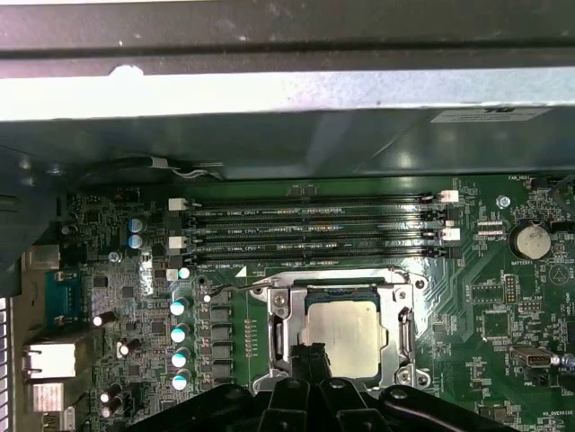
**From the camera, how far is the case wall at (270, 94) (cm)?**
around 5.9 centimetres

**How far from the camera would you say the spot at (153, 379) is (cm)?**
around 20.4 centimetres

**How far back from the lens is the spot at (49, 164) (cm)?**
around 14.3 centimetres

